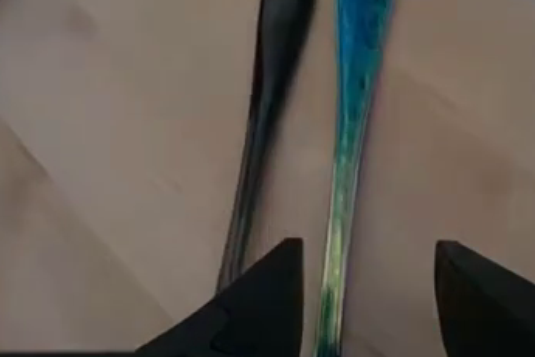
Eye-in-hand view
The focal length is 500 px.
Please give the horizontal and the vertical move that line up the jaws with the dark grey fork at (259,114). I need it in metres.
To face the dark grey fork at (259,114) head-on, the hand should translate 0.033m left and 0.022m up.
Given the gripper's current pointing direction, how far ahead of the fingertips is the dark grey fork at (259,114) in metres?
Along the tool axis, the dark grey fork at (259,114) sits beyond the tool tip by 0.052m.
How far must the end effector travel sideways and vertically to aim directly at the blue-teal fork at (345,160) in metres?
Aligning the claw with the blue-teal fork at (345,160) in the gripper's own frame takes 0.008m left and 0.012m up.
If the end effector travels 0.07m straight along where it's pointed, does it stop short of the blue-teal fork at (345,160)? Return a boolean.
False
